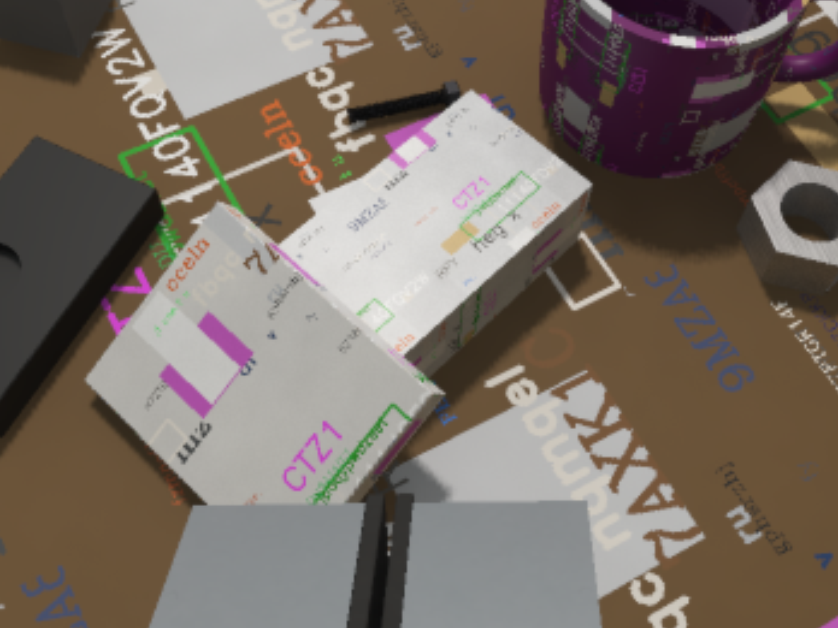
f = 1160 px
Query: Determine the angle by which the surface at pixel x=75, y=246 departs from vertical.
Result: About 90°.
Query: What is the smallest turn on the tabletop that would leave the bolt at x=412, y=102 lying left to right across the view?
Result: About 16°.
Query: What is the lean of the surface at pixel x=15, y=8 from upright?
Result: About 0°.
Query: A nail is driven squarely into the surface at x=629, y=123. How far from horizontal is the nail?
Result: About 2°.
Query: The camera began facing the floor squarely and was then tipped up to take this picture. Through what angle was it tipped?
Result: About 28°.
